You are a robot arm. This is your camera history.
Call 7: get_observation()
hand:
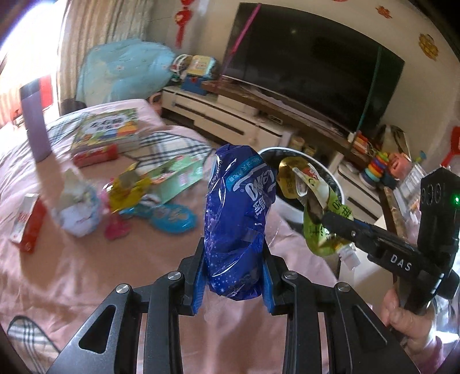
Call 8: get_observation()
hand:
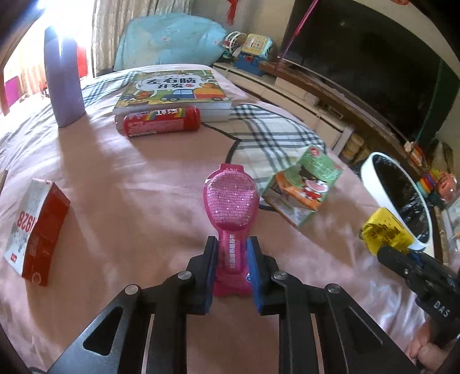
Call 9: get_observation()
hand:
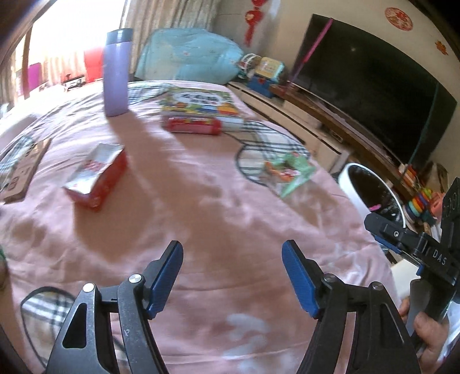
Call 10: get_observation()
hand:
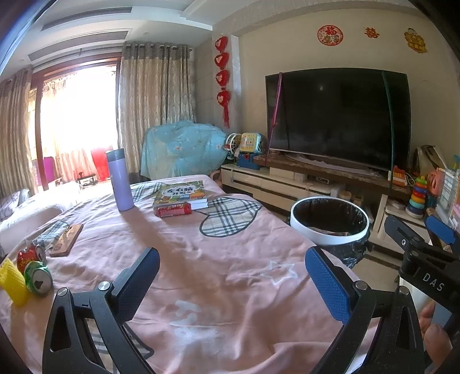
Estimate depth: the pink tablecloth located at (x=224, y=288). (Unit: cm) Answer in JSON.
{"value_cm": 24.2}

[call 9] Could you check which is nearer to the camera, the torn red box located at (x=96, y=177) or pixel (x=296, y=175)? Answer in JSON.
{"value": "torn red box located at (x=96, y=177)"}

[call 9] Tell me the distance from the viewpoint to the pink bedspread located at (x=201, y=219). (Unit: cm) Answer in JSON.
{"value_cm": 19.7}

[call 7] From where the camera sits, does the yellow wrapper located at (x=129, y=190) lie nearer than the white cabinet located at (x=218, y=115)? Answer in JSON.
{"value": true}

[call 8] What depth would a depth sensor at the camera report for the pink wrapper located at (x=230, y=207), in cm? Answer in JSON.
{"value_cm": 11.9}

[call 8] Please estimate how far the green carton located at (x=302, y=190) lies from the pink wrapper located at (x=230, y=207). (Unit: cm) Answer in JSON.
{"value_cm": 5.7}

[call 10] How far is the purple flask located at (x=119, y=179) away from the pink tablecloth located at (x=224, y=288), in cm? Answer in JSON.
{"value_cm": 45.6}

